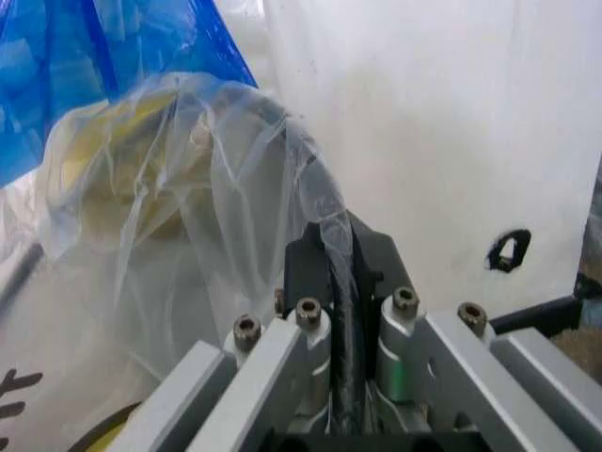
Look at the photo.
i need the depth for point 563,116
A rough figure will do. 14 inches
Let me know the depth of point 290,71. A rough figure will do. 12 inches
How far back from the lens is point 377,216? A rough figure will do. 15 inches
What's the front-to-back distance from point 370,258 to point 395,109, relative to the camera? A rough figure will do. 10 inches
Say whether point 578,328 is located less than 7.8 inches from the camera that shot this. no
